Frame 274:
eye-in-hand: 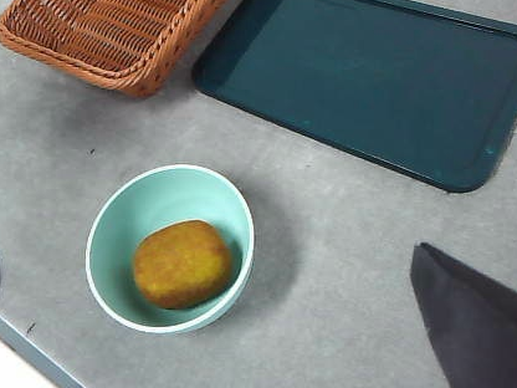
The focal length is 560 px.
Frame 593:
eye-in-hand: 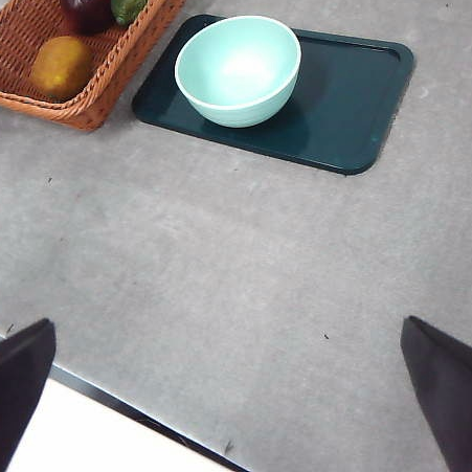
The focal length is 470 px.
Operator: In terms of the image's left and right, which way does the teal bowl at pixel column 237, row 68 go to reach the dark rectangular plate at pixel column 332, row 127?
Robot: Right
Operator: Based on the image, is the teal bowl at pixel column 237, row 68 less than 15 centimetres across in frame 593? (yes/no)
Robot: Yes
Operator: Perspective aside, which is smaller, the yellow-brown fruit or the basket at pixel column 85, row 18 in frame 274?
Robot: The yellow-brown fruit
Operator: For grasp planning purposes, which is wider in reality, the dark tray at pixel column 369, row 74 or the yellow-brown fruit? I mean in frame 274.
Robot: The dark tray
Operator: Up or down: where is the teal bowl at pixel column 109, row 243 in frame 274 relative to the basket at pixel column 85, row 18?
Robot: Down
